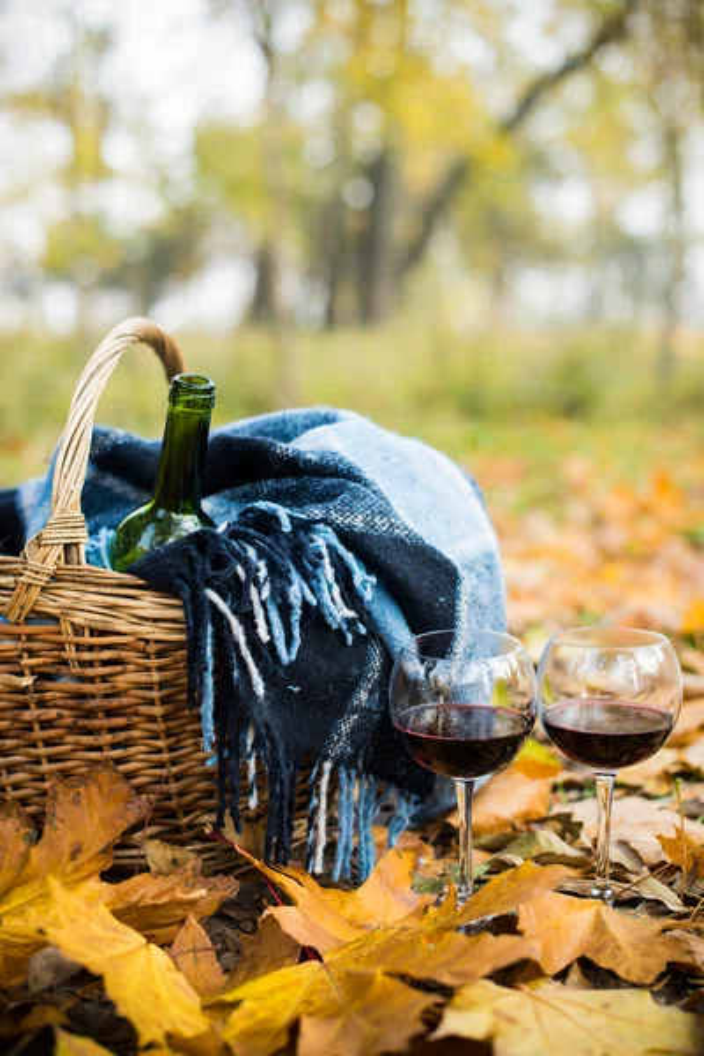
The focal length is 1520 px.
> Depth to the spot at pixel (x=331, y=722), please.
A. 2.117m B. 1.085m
B
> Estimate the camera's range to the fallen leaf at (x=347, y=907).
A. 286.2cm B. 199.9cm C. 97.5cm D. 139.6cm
C
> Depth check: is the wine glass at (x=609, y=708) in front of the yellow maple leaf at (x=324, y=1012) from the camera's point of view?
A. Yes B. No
B
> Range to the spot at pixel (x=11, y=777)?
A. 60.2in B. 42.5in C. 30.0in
B
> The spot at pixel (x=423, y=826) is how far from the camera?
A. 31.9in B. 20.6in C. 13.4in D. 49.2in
D
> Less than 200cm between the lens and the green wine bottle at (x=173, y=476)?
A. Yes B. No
A
